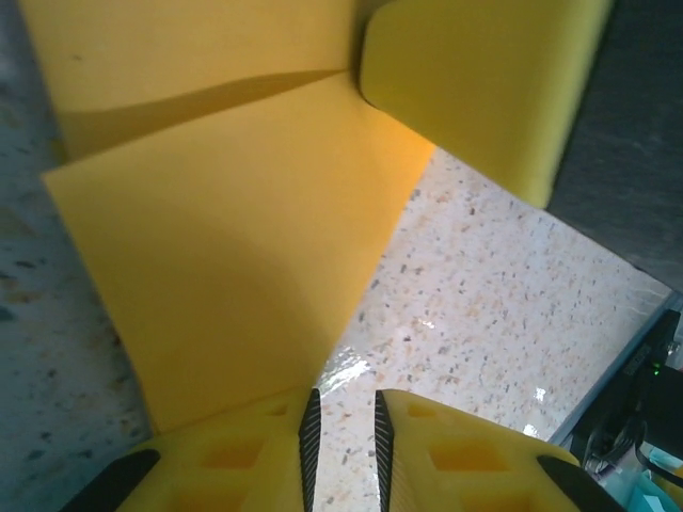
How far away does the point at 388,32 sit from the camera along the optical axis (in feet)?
0.226

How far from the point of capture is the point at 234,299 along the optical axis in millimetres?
74

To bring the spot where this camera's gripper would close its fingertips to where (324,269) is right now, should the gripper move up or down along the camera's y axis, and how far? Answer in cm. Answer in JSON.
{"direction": "up", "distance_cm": 3.1}

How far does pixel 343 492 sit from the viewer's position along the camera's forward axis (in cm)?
11.7

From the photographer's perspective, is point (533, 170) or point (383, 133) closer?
point (533, 170)

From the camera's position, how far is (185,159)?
6.1 cm

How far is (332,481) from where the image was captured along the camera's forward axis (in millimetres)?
112

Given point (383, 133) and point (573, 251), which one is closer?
point (383, 133)

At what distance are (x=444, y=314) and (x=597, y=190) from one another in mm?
74

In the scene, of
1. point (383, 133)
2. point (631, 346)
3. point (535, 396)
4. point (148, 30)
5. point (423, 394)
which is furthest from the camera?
point (631, 346)

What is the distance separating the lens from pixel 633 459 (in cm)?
31.3

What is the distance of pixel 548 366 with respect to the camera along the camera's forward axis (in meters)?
0.204

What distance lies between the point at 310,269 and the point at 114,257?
0.117 ft

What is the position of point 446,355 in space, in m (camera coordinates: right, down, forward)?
(0.034, 0.032, 0.134)

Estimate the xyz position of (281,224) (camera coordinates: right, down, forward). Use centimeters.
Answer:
(-1.1, -0.6, 7.5)

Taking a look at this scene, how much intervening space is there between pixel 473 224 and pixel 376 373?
0.051m

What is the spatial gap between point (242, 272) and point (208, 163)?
0.78 inches

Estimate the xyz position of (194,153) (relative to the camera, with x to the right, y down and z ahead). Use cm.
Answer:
(-2.2, -1.5, 6.2)

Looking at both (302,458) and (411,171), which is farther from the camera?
(411,171)

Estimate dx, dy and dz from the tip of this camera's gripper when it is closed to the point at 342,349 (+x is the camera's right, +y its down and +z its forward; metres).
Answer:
(-0.001, -0.012, 0.006)

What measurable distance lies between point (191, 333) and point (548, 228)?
13.8 centimetres

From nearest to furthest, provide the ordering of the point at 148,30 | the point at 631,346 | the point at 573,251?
the point at 148,30
the point at 573,251
the point at 631,346

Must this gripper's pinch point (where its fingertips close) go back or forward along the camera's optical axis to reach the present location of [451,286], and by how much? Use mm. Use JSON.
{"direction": "forward", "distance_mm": 30}

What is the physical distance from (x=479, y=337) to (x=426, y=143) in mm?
79

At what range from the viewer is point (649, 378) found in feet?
1.043

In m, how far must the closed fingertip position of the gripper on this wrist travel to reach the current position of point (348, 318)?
0.020

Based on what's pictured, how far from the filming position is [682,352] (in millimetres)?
394
